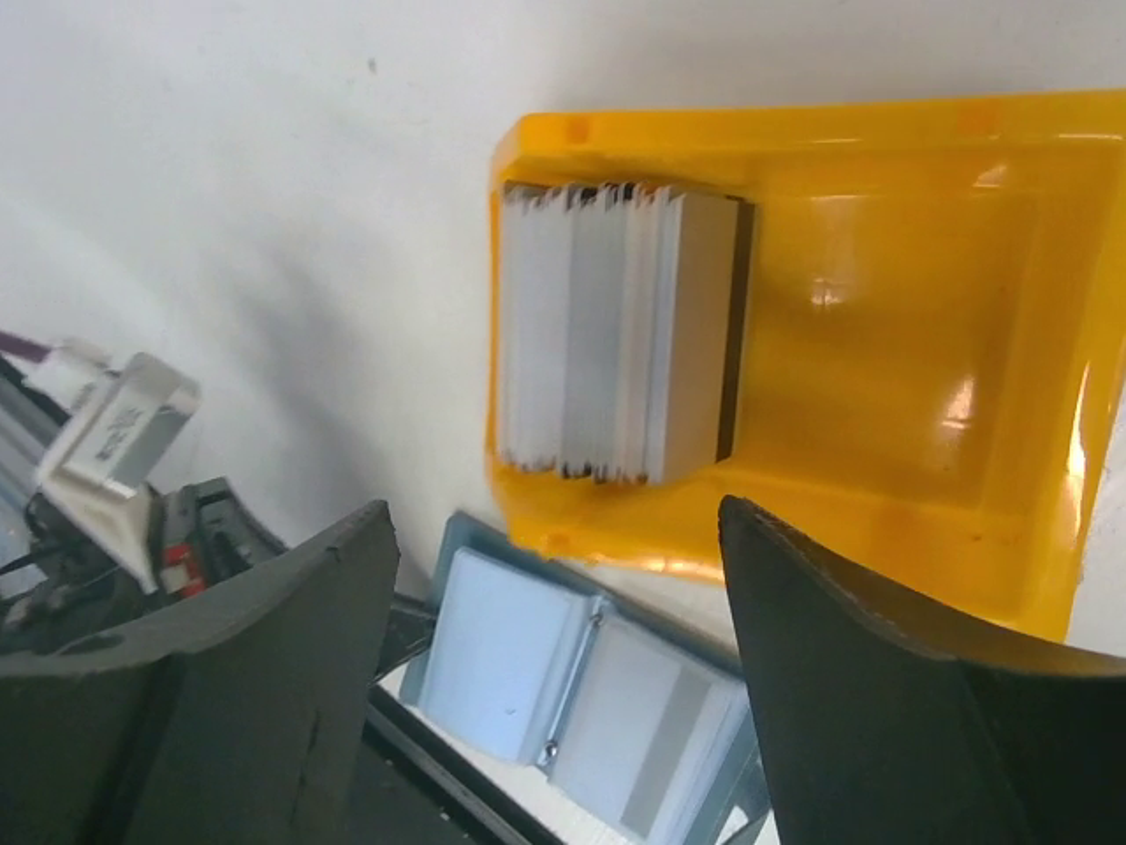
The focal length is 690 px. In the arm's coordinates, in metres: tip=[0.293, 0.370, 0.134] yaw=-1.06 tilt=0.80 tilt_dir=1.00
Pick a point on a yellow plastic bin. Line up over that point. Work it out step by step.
Yellow plastic bin: pixel (915, 351)
Where the gripper would land: (654, 453)
Error right in the picture ≈ 0.069 m
Error up in the picture ≈ 0.029 m
Picture right, in the arm's axes = (cos(yaw), sin(yaw)) = (cos(-1.06), sin(-1.06)) = (0.489, -0.872)
Picture up, in the arm's axes = (-sin(yaw), cos(yaw)) = (0.872, 0.489)
Move = error right × picture right + error up × picture up = 0.069 × (0.489, -0.872) + 0.029 × (0.872, 0.489) = (0.059, -0.046) m
Target = tip + move = (0.293, 0.370) + (0.059, -0.046) = (0.352, 0.324) m
Distance to move = √(0.059² + (-0.046)²) = 0.075 m
Lined up to begin with (within 0.02 m)? 0.075 ≥ 0.02, so no
